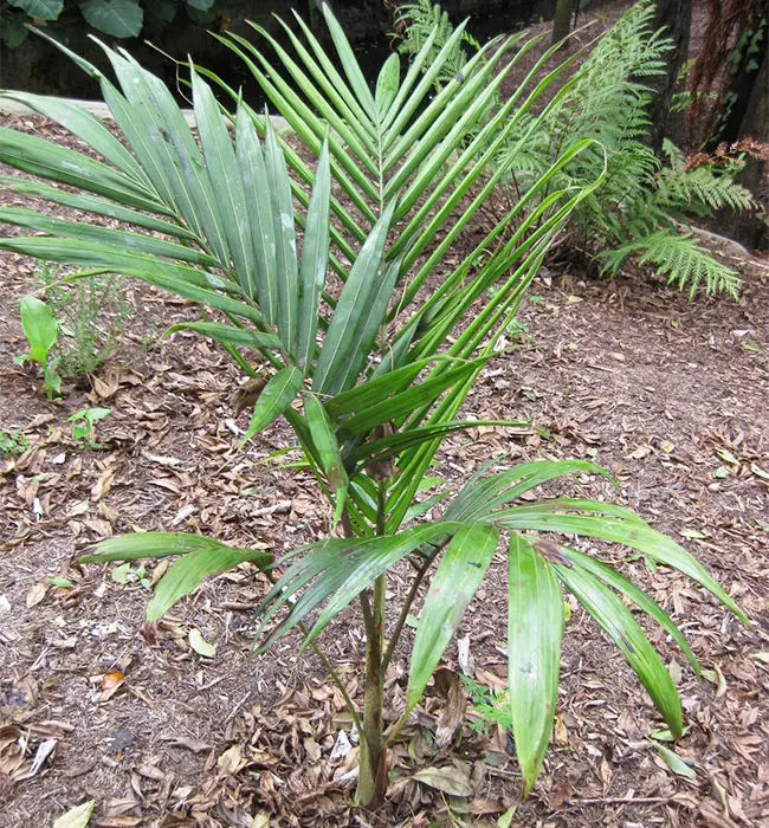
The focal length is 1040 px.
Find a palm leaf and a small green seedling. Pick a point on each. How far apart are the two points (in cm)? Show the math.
Palm leaf: at (531, 653), depth: about 93.7 cm
Small green seedling: at (40, 341), depth: about 175.8 cm
Offset in the image plane: about 79.3 cm
Depth offset = 175.8 - 93.7 = 82.1 cm
Total distance = sqrt(offset in the image plane^2 + depth offset^2) = sqrt(79.3^2 + 82.1^2) = 114.1 cm
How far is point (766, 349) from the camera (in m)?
2.460
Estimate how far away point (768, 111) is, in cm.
297.0
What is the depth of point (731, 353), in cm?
244.0
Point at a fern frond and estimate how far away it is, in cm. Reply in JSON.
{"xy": [677, 263], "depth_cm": 236.1}
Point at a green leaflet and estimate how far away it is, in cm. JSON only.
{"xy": [618, 535], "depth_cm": 103.0}
